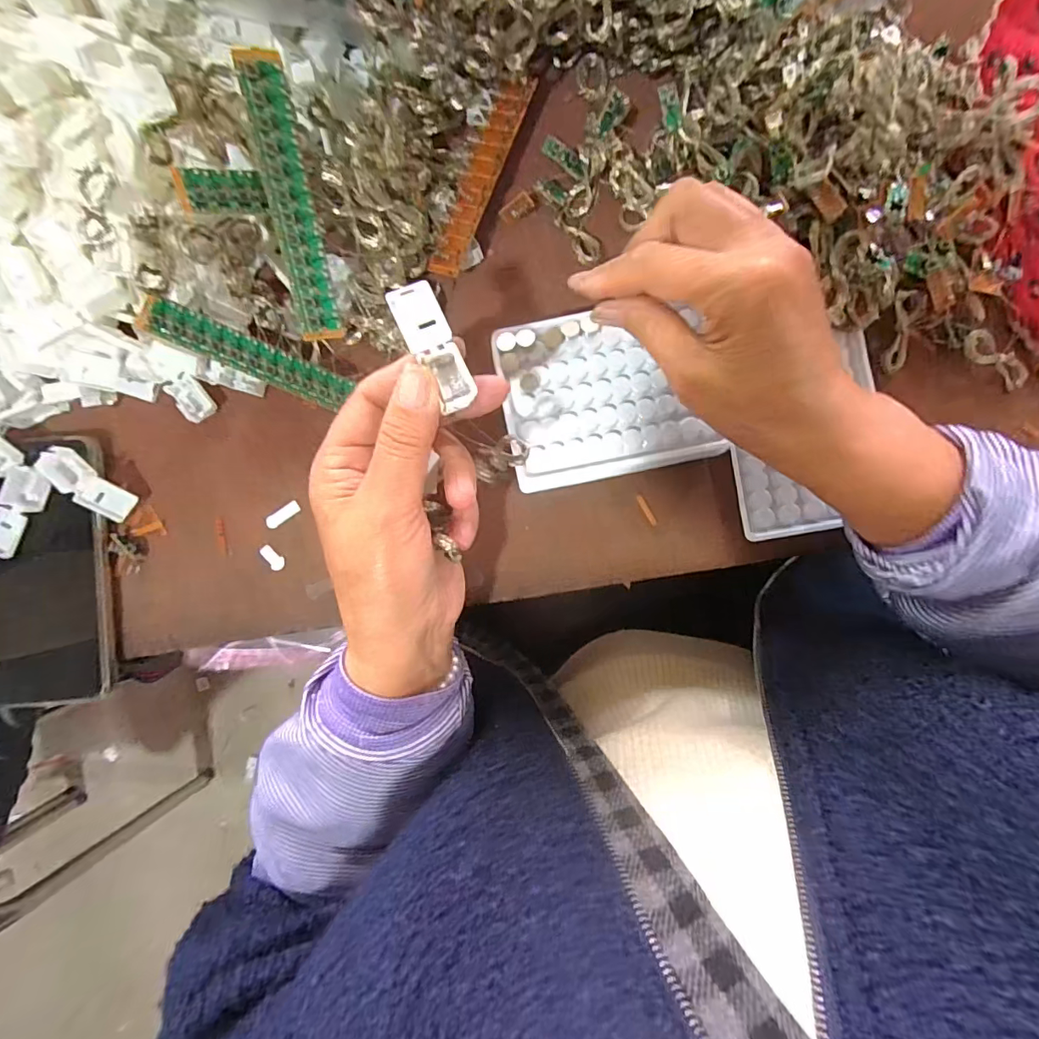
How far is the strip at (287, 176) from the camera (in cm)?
25.6
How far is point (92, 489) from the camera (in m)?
0.300
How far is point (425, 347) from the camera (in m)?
0.208
